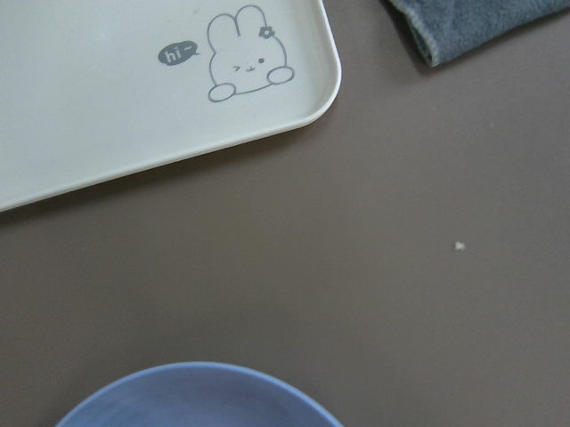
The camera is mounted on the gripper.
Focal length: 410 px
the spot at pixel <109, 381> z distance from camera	10.3 inches.
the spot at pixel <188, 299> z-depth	10.4 inches.
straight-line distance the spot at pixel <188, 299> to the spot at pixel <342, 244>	4.1 inches.
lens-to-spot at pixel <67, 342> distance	10.5 inches.
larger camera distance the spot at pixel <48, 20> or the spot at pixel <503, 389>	The spot at pixel <48, 20>.
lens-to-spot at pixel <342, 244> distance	10.2 inches.
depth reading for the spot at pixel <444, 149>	10.4 inches.
